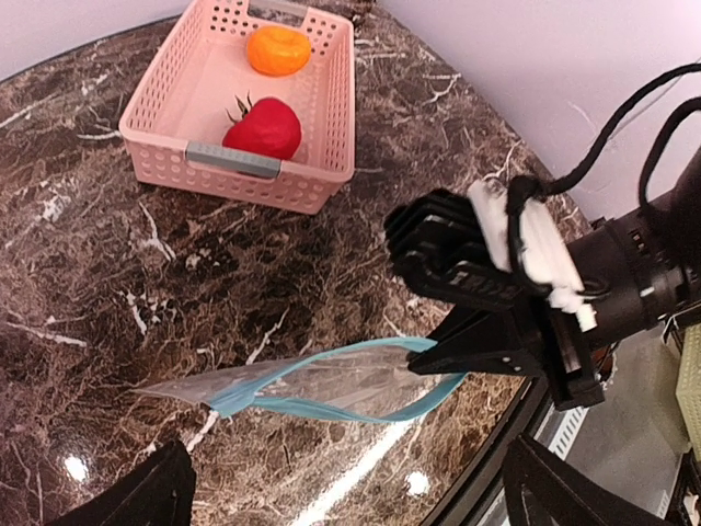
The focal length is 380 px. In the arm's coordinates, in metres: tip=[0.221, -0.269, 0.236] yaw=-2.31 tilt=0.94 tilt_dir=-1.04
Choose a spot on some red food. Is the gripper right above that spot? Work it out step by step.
Red food: pixel (268, 130)
Where the gripper would land: (247, 444)
Error right in the image ≈ -0.015 m (measured parallel to the ground, though from here the point appears right of the landing spot)
Error up in the image ≈ 0.263 m
Image right, in the arm's axes = (cos(yaw), sin(yaw)) = (cos(-2.31), sin(-2.31)) = (-0.674, -0.739)
Image up, in the arm's axes = (-sin(yaw), cos(yaw)) = (0.739, -0.674)
Move = error right × image right + error up × image up = -0.015 × (-0.674, -0.739) + 0.263 × (0.739, -0.674) = (0.204, -0.166) m
New position = tip + move = (0.221, -0.269) + (0.204, -0.166) = (0.425, -0.435) m
Distance to move = √(0.204² + (-0.166)²) = 0.263 m
Lined up (within 0.02 m)? 0.263 ≥ 0.02, so no
